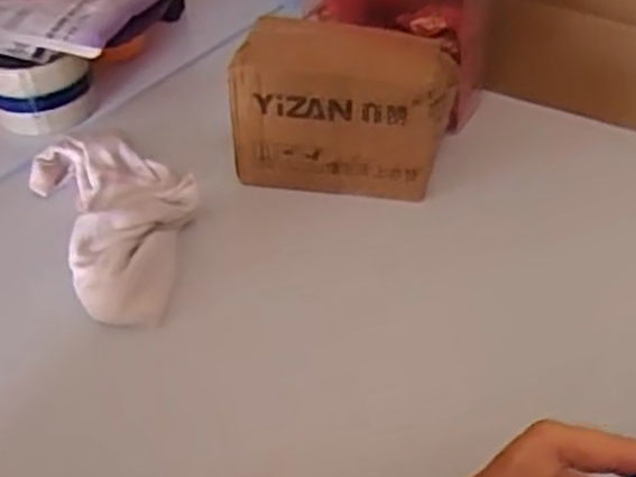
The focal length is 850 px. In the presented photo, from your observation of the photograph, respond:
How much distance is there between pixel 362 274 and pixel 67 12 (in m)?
0.345

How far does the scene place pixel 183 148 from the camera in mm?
693

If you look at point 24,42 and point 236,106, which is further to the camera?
point 24,42

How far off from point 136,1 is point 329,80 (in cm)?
24.2

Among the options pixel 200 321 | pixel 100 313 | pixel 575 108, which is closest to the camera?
pixel 100 313

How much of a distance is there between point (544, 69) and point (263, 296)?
29.6 centimetres

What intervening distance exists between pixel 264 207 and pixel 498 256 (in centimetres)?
17.9

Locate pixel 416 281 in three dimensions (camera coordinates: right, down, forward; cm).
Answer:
(6.9, 3.0, 59.0)

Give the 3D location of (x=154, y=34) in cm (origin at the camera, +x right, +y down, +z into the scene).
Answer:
(-16.4, -20.4, 84.8)

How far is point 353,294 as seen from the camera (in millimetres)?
595

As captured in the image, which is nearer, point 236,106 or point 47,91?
point 236,106

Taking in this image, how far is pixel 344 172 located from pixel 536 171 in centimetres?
14.1

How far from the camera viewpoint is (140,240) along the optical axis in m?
0.562

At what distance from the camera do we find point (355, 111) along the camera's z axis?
59.3 centimetres

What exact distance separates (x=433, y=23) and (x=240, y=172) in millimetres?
182

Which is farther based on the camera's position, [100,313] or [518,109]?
[518,109]

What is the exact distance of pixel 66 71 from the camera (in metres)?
0.697

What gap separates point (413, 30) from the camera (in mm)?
638

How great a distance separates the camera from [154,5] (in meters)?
0.758

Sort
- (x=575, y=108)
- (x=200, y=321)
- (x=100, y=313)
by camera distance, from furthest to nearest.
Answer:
(x=575, y=108)
(x=200, y=321)
(x=100, y=313)

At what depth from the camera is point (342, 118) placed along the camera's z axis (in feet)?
1.961

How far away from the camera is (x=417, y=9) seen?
25.29 inches

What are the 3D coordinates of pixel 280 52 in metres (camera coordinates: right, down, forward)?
(-0.026, -0.131, 0.598)
